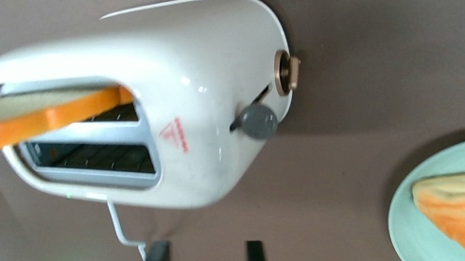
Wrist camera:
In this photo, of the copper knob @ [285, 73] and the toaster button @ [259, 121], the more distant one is the copper knob.
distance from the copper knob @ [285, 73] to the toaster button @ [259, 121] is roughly 4 in
